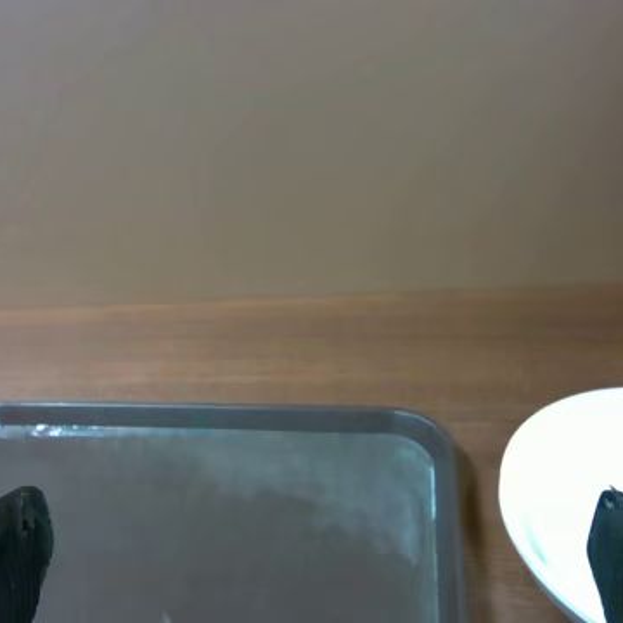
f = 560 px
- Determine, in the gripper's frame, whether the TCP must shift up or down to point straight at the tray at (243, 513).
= Down
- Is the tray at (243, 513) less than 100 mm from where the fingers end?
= No
